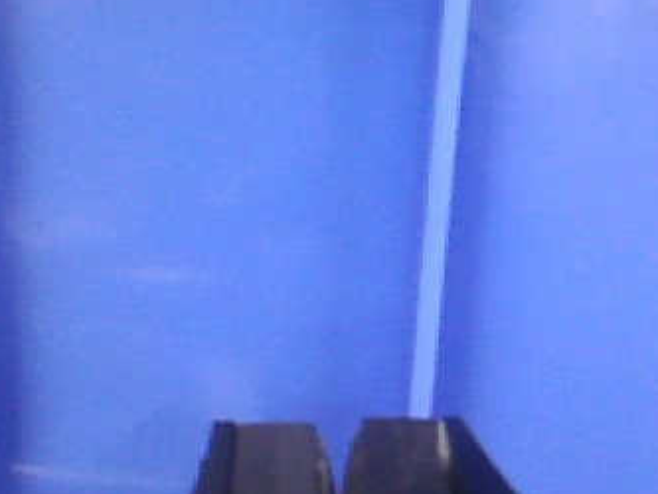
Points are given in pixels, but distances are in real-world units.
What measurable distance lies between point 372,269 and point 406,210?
10 mm

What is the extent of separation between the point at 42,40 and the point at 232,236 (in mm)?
38

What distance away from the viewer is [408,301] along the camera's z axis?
0.469 feet

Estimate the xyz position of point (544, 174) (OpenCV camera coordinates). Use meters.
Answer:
(0.030, -0.010, 0.137)

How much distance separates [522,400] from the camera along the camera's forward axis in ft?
0.484

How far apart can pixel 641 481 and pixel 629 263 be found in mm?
35

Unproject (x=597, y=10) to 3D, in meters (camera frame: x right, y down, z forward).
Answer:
(0.036, -0.031, 0.130)

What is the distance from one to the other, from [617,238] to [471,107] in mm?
28

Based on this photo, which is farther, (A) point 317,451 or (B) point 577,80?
(B) point 577,80

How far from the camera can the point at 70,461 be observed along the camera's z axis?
0.155 meters

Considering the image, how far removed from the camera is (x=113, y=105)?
0.452 ft

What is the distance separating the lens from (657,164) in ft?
0.447

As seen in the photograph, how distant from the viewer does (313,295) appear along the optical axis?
0.144 m

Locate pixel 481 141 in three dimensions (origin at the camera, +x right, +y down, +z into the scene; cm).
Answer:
(2.1, -1.5, 13.5)

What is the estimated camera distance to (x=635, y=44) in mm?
131

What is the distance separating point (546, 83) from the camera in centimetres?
13.3

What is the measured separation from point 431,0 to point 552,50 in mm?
17

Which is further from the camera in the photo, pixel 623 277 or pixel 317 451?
pixel 623 277

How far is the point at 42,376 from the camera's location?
150 millimetres

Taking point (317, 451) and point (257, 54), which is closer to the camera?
point (317, 451)
